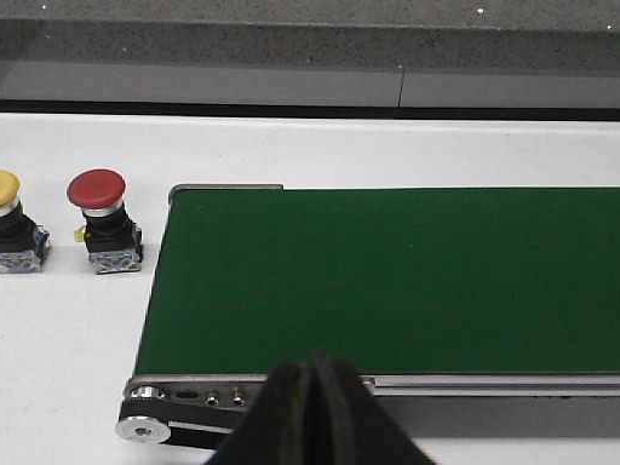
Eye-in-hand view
**Question:** Give your best guess for how wide the red button seen at x=97, y=188 is. Round it.
**Answer:** 4 cm

**Question:** What's the camera's distance to the red button seen at x=97, y=188? Round it.
**Answer:** 41 cm

